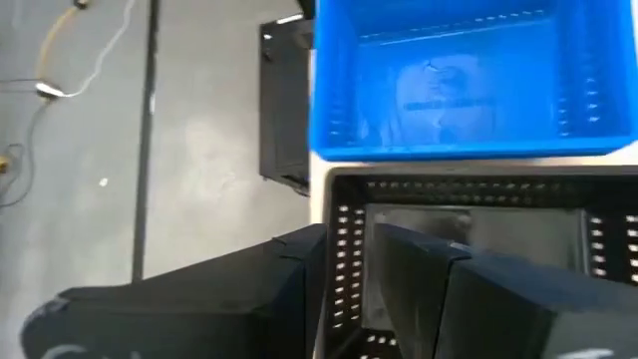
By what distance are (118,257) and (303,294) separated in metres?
1.390

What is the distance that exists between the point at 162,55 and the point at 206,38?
23.8 cm

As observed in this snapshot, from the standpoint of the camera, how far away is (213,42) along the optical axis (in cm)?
127.6

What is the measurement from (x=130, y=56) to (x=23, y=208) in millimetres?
850

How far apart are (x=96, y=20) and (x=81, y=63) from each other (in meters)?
0.224

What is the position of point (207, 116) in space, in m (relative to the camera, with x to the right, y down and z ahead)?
(-0.426, -0.244, 1.205)

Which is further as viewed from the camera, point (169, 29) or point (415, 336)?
point (169, 29)

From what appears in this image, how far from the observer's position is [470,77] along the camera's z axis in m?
0.312

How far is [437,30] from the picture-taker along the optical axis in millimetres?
328

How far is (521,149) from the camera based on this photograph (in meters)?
0.206

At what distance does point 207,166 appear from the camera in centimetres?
115.6

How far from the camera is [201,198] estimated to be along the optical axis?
1.135m

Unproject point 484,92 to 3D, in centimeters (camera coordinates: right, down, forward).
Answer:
(15.5, -8.5, 30.4)

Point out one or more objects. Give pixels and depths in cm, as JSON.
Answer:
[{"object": "blue basket", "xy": [459, 84], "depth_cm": 31.4}]

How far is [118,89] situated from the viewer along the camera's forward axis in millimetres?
1380

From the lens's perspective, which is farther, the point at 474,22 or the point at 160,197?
the point at 160,197

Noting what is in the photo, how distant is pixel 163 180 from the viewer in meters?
1.219

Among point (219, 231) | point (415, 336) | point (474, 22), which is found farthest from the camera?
point (219, 231)
